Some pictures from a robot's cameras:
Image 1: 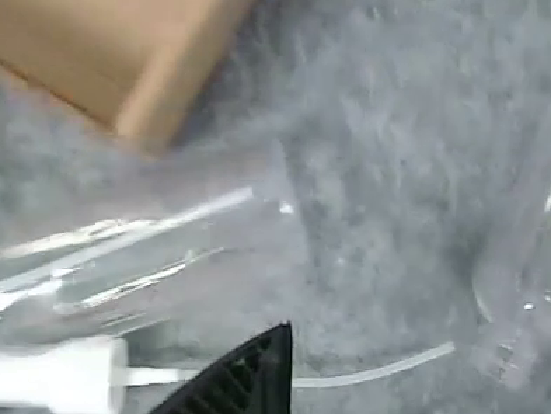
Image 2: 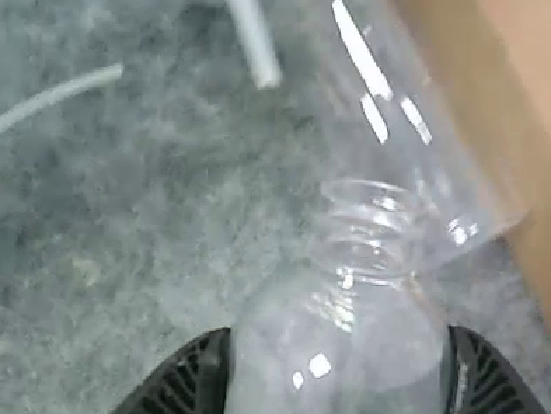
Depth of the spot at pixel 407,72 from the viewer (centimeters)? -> I'd say 21.7 centimetres.
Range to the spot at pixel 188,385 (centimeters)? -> It's about 11.5 centimetres away.
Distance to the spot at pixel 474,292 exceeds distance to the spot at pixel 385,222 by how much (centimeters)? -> By about 7.6 centimetres.
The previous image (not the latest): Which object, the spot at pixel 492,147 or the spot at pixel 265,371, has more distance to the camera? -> The more distant is the spot at pixel 492,147.
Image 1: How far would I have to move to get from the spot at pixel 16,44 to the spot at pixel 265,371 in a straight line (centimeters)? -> Close to 13.9 centimetres.
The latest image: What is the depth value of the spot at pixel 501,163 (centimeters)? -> Around 18.9 centimetres.
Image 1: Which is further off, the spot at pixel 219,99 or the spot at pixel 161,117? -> The spot at pixel 219,99 is further away.
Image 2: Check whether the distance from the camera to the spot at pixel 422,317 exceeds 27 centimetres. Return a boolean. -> false
